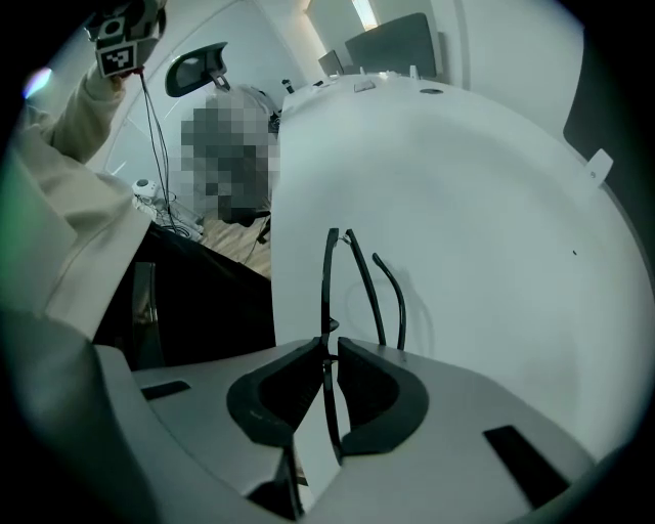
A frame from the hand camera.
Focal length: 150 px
How far off is the point at (341,286) from whoever took this picture? Measure in centimeters. -> 16.3 cm
Please report the distance between the lens and the point at (355,120). Measure in centimeters. -> 28.0 cm
Looking from the camera, how much further away is the point at (293,249) than the point at (444,289)? Measure in centimeters. -> 7.9 cm
